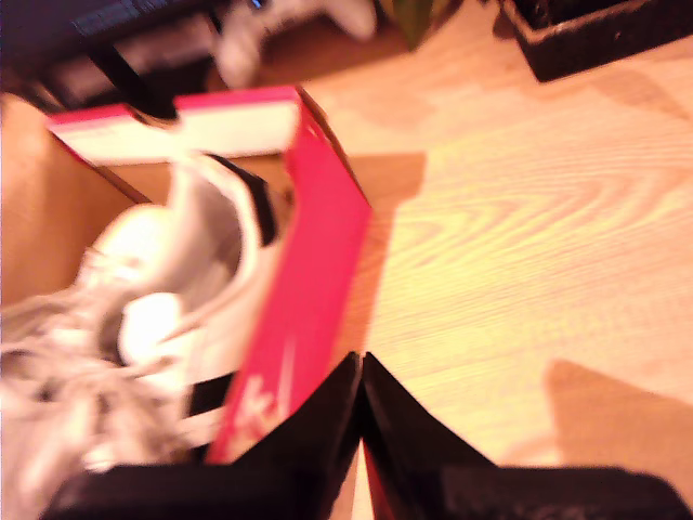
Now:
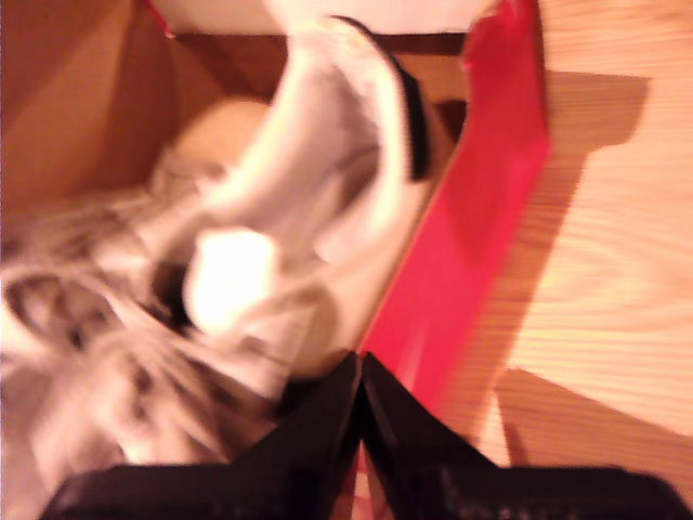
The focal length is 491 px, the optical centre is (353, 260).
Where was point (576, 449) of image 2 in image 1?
[347, 346]
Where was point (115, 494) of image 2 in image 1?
on the gripper
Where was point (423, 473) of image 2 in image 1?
on the gripper
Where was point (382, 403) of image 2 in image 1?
on the gripper
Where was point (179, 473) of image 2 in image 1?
on the gripper
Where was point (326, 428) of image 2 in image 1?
on the gripper
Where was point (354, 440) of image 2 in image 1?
on the gripper
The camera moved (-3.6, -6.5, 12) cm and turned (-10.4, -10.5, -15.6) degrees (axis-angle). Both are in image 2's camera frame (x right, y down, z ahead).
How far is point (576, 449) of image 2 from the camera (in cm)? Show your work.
Same point in image 1: (347, 346)
Lens distortion: small
Corrected for the turn = (347, 346) rotated by (10.4, 10.5, 15.6) degrees = (425, 265)
Parallax in y = 265 - 449 = -184 px
Pixels from centre = 265 - 260 = 5 px
Depth = (focal length * move down - pixels from centre * move ahead) / parallax = (491 * (-6.5) - 5 * 12) / (-184) = (-3191.5 - 60) / (-184) = -3251.5 / (-184) = 17.7 cm
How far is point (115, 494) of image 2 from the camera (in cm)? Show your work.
Same point in image 1: it moves with the camera, so can't triangulate
Estimated depth ≈ 5.4 cm
